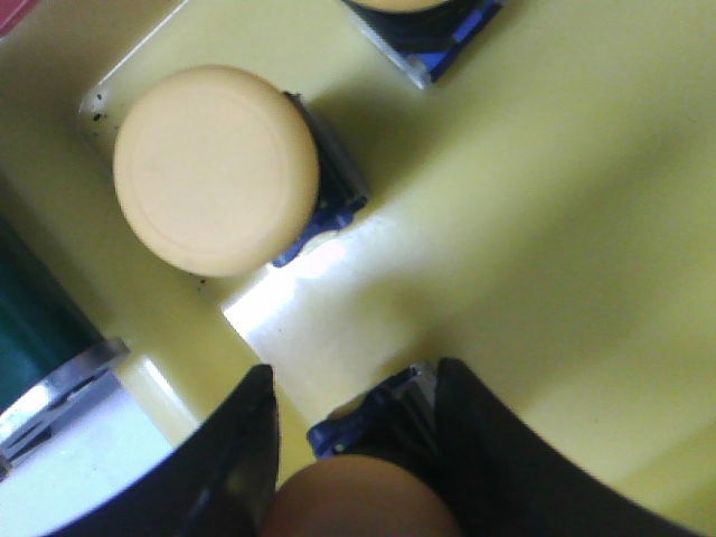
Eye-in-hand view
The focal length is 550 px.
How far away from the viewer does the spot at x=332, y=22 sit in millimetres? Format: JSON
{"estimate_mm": 169}
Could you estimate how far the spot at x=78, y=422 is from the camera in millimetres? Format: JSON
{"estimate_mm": 201}
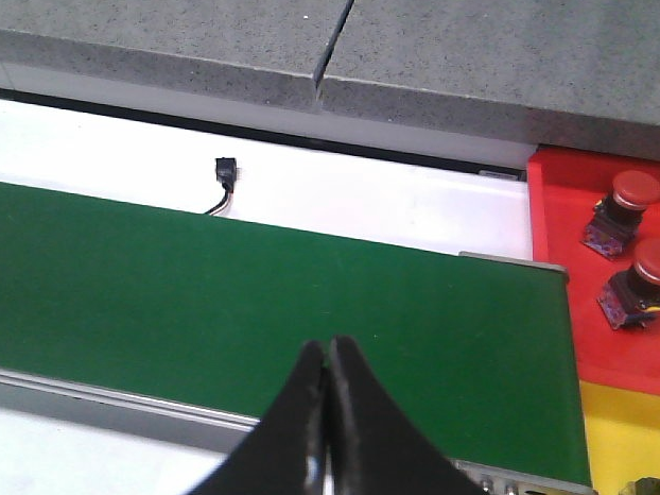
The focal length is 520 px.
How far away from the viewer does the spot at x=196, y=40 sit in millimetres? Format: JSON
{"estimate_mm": 517}
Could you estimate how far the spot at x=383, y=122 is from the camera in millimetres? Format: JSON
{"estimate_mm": 524}
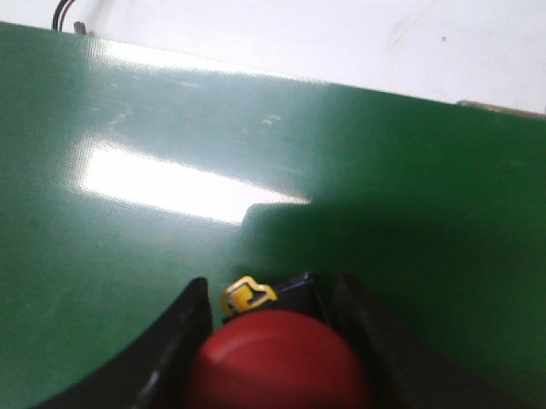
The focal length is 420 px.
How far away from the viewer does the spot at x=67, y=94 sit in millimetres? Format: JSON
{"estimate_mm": 167}
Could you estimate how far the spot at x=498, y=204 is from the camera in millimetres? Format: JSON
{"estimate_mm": 155}
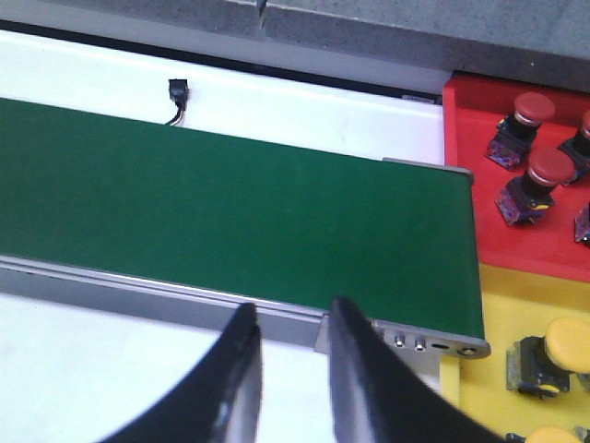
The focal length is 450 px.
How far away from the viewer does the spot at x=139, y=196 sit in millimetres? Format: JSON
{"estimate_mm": 351}
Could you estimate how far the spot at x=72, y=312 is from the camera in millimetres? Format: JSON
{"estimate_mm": 364}
